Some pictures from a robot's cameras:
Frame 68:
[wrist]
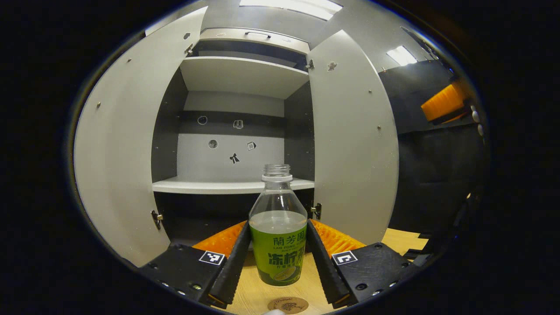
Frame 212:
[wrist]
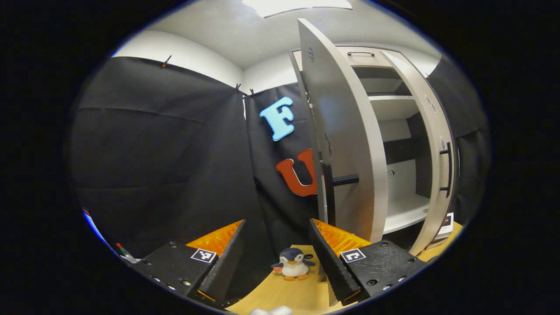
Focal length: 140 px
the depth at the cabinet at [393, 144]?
Its depth is about 20.4in.
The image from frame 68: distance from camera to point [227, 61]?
Point [227, 61] sits about 13.0in away.
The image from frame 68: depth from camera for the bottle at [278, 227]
Maybe 4.2in.
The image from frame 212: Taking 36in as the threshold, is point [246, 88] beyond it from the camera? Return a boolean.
True
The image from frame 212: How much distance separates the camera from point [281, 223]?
41.6in from the camera.
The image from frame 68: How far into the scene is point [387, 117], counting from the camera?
Approximately 8.1in.
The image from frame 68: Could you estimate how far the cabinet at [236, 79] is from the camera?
Roughly 18.0in.
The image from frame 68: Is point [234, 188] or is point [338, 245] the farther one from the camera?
Point [234, 188] is the farther one.
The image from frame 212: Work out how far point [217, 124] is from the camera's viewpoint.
32.8in.
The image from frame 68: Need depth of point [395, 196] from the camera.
Looks like 7.7in.
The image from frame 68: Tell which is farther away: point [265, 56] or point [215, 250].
That's point [265, 56].
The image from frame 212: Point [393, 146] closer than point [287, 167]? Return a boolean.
True
